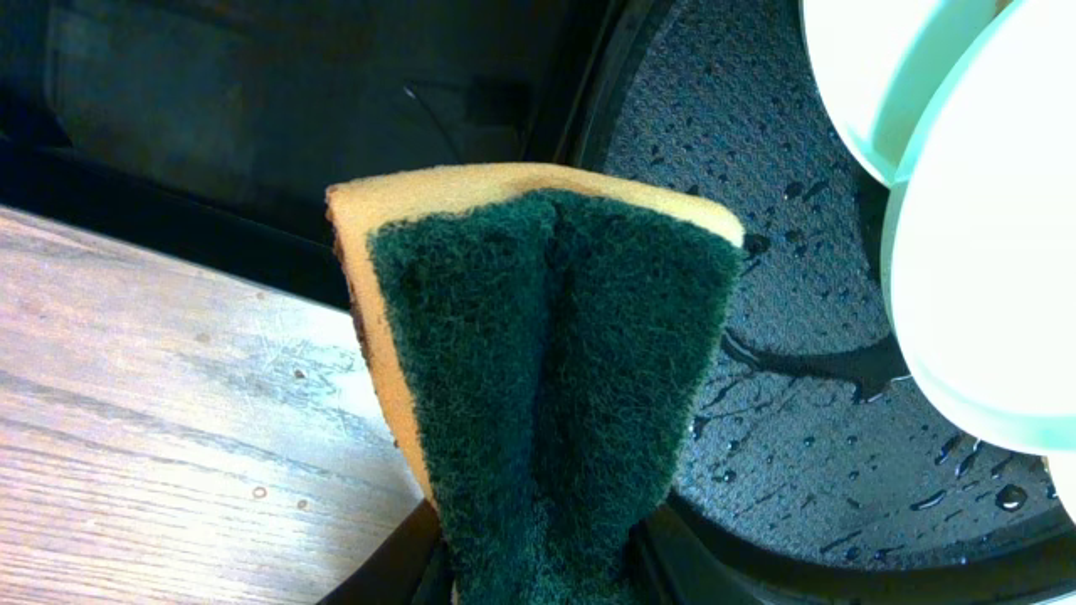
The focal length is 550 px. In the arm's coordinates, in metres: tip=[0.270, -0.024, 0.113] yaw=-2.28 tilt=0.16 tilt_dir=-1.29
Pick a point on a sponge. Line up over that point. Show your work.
Sponge: at (464, 232)
Spot straight below the gripper: (536, 497)
Offset right in the picture ≈ -0.010 m
Offset up in the picture ≈ 0.050 m
Picture right, in the arm's axes = (cos(yaw), sin(yaw)) = (cos(-2.28), sin(-2.28)) = (-0.651, -0.759)
Picture up, in the arm's axes = (-sin(yaw), cos(yaw)) = (0.759, -0.651)
Move = offset right × picture right + offset up × picture up = -0.010 × (-0.651, -0.759) + 0.050 × (0.759, -0.651) = (0.044, -0.025) m
Goal = tip + move = (0.270, -0.024) + (0.044, -0.025) = (0.314, -0.049) m
Length of the move = √(0.044² + (-0.025)²) = 0.051 m
Lined up before the move (within 0.02 m)? 0.051 ≥ 0.02, so no
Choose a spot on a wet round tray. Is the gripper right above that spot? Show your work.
Wet round tray: at (834, 478)
Spot straight below the gripper: (536, 497)
Offset right in the picture ≈ 0.150 m
Offset up in the picture ≈ -0.094 m (measured parallel to the ground, though from here the point appears above the landing spot)
Picture right, in the arm's axes = (cos(yaw), sin(yaw)) = (cos(-2.28), sin(-2.28)) = (-0.651, -0.759)
Picture up, in the arm's axes = (-sin(yaw), cos(yaw)) = (0.759, -0.651)
Move = offset right × picture right + offset up × picture up = 0.150 × (-0.651, -0.759) + (-0.094) × (0.759, -0.651) = (-0.169, -0.053) m
Goal = tip + move = (0.270, -0.024) + (-0.169, -0.053) = (0.101, -0.077) m
Length of the move = √((-0.169)² + (-0.053)²) = 0.177 m
Lined up (within 0.02 m)? 0.177 ≥ 0.02, so no
